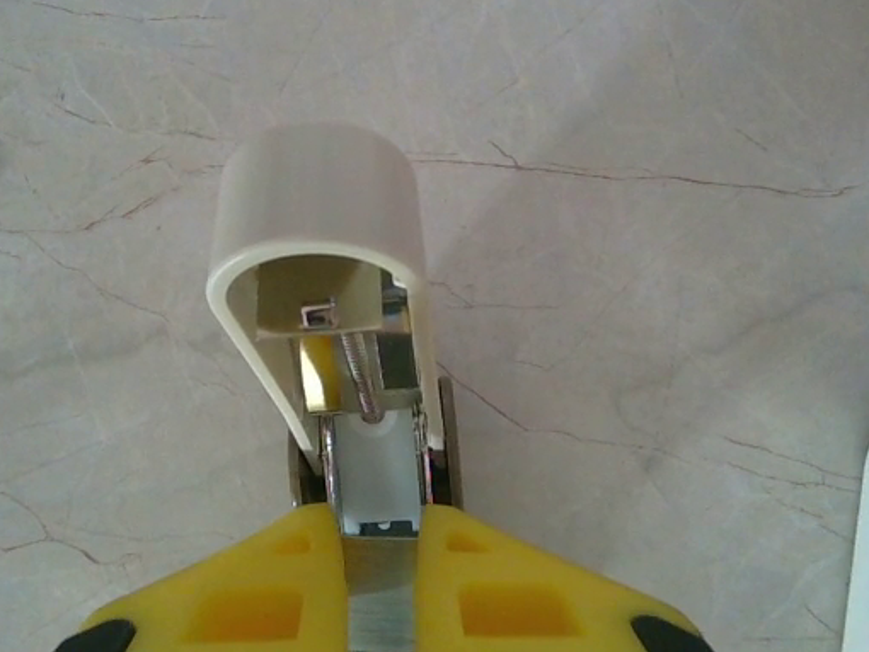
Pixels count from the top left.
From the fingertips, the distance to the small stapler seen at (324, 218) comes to 5.2 cm.
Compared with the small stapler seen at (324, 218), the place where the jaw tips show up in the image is lower.
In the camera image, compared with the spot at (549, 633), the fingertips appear higher.
